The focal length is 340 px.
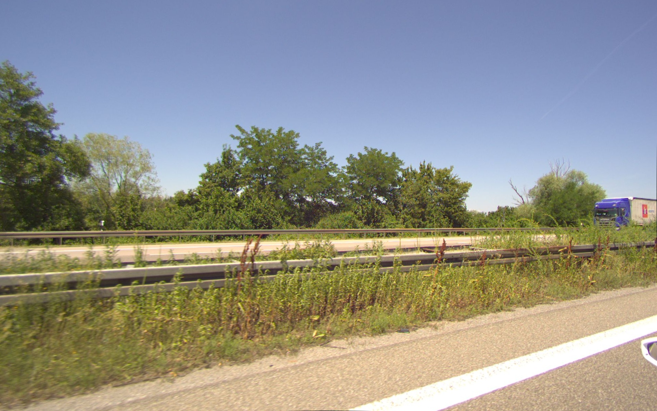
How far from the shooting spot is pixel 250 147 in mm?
31753

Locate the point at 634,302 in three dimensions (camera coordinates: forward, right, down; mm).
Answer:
(5538, 4989, 1487)

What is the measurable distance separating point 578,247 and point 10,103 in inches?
1131

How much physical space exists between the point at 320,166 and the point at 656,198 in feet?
134

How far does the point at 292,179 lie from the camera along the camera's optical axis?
29.5 meters

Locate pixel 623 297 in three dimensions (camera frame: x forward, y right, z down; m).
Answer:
(6.01, 5.21, 1.53)

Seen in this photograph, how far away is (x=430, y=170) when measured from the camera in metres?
38.1

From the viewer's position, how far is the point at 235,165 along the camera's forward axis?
3032 cm

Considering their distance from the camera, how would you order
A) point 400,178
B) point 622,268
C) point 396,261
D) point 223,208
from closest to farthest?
1. point 396,261
2. point 622,268
3. point 223,208
4. point 400,178

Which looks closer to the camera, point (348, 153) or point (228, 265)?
point (228, 265)

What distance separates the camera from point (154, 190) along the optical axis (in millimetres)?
28254

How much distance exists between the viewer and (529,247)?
741cm

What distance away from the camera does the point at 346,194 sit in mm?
38807

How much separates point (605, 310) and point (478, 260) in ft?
6.28

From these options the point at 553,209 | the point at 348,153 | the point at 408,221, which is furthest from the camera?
the point at 553,209

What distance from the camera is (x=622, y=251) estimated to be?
8942 mm

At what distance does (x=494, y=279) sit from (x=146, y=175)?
31747 mm

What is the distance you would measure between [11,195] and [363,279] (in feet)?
80.4

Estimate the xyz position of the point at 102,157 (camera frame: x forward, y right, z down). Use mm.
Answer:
(25256, -17165, -3612)

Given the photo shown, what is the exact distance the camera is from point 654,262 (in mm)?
9121

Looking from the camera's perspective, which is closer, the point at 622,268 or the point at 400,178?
the point at 622,268

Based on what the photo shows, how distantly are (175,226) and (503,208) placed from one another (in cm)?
3683

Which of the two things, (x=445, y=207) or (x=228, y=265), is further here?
(x=445, y=207)
